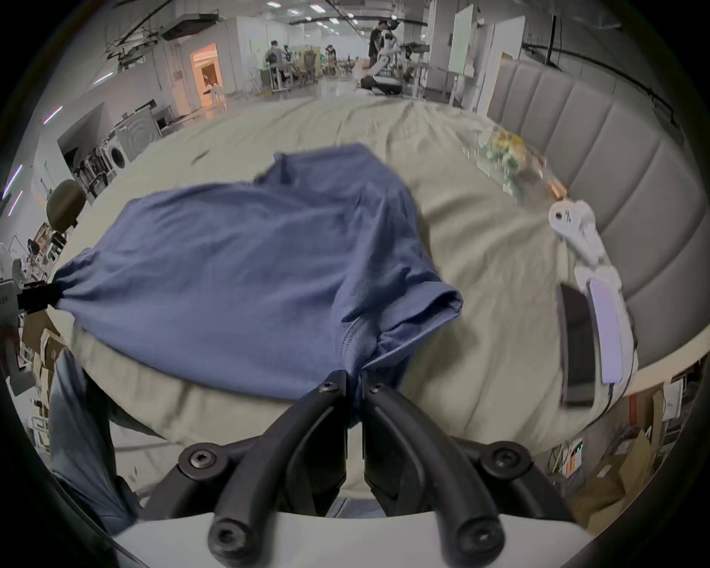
By what amount is pixel (406, 163) deeper than pixel (491, 399)? [inches] Round it. Answer in JSON.
=> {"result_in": 7}
I'm checking: pixel (303, 103) further than 44 inches from the camera? Answer in JSON.
=> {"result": false}
Work out how far pixel (471, 270) is from the camera's viewpoint. [inches] Round it. Answer in JSON.
=> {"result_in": 8}
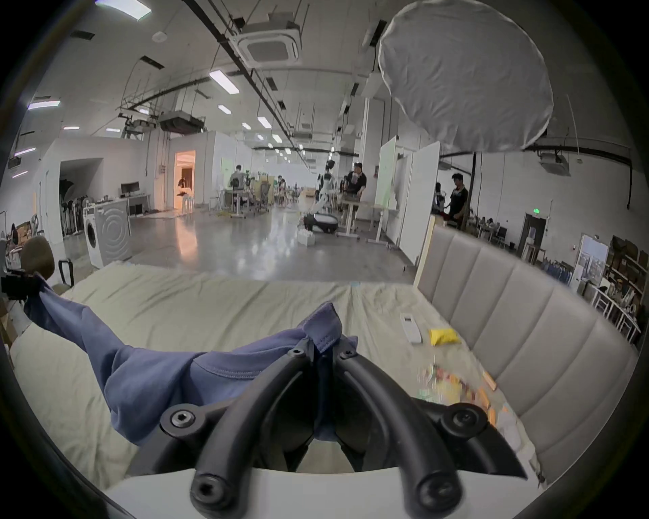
I'm checking: pixel (352, 100) further than 89 inches from the camera? Answer in JSON.
=> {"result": true}
Work out how far pixel (404, 170) is from the camera's viewpoint. [inches] Round it. Answer in JSON.
=> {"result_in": 123}
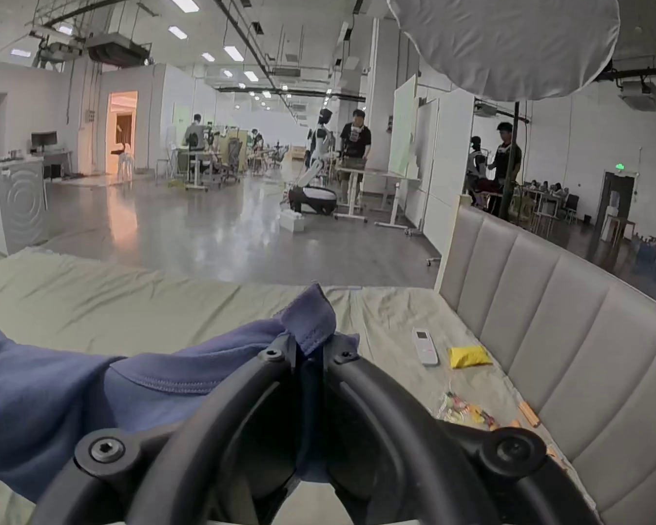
I'm checking: pixel (530, 138) further than 200 inches from the camera? Answer in JSON.
=> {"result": true}
Work out how far pixel (288, 151) is from the camera's viewpoint. [inches] Round it. Answer in JSON.
=> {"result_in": 261}
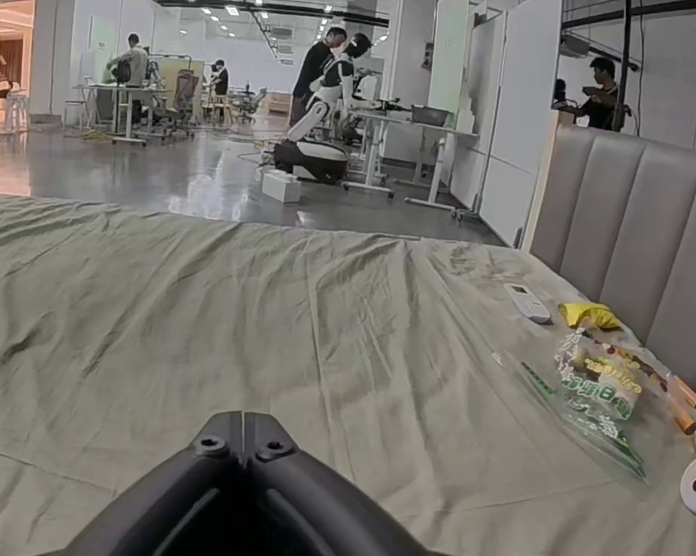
I'm checking: pixel (54, 221) further than 50 inches from the camera? Answer in JSON.
=> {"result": false}
Work out how far pixel (93, 172) is from the camera's viewpoint. [inches] Round it. Answer in JSON.
=> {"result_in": 132}
